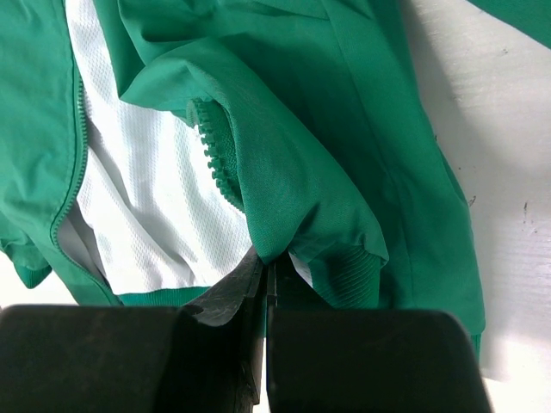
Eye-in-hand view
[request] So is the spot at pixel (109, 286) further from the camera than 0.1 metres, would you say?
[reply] Yes.
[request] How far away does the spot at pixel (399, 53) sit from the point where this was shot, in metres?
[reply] 0.127 metres.
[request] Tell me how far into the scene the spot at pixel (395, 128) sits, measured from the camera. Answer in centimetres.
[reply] 13.7 centimetres.
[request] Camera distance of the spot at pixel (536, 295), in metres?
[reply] 0.144 metres.
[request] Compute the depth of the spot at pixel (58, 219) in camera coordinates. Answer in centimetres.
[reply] 29.7 centimetres.
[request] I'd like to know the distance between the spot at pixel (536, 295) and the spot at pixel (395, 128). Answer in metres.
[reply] 0.095 metres.
